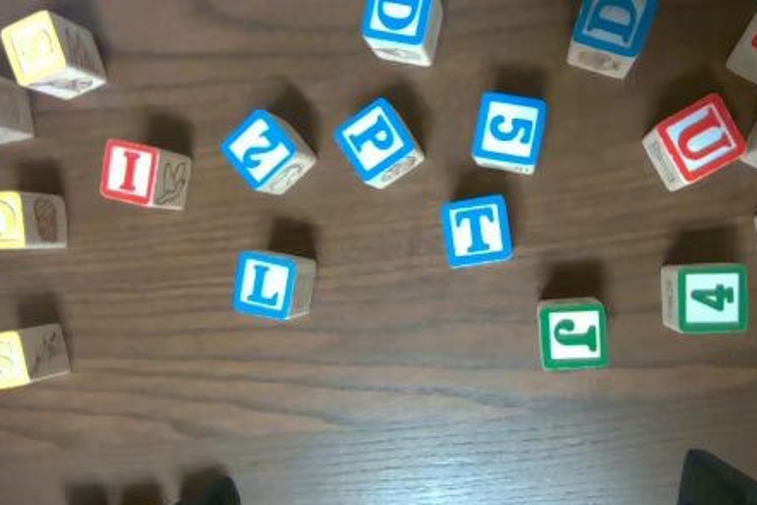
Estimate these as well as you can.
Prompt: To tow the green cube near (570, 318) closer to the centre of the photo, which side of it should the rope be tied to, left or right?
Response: left

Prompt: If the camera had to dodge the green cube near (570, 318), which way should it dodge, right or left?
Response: left

